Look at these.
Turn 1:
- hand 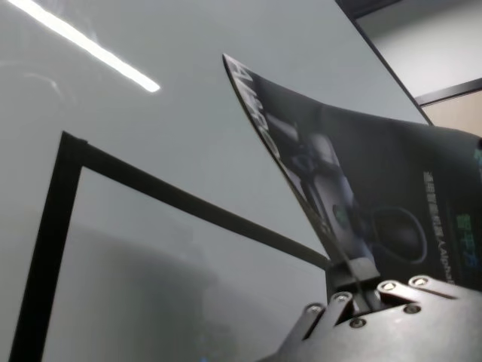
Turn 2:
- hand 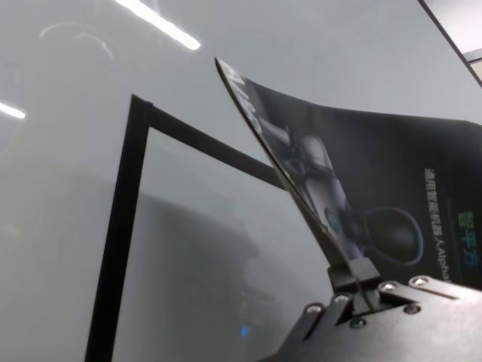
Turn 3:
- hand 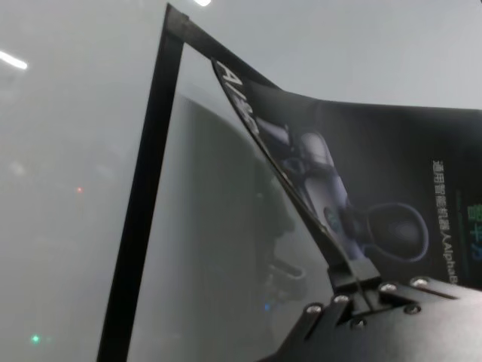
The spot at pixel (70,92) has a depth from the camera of 21 cm.
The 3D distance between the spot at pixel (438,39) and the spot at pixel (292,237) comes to 42 cm.
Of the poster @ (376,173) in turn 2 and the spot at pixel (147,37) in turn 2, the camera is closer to the poster @ (376,173) in turn 2.
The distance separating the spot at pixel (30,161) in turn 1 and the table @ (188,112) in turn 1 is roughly 14 cm.
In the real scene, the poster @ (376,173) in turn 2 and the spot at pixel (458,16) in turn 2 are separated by 196 cm, point to point.
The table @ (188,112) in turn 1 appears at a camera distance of 35 cm.
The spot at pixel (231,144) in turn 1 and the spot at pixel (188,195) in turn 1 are 8 cm apart.
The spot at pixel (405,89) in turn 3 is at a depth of 50 cm.
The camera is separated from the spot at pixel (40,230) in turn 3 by 19 cm.
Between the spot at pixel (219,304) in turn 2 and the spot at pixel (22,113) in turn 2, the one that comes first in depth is the spot at pixel (22,113) in turn 2.
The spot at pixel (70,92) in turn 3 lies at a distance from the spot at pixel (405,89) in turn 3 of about 39 cm.
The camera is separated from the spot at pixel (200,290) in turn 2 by 30 cm.
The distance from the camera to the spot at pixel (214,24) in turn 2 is 36 cm.
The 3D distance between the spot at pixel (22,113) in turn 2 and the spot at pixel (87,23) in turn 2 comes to 7 cm.
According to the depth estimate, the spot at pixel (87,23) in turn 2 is 27 cm from the camera.
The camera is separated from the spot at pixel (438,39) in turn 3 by 60 cm.
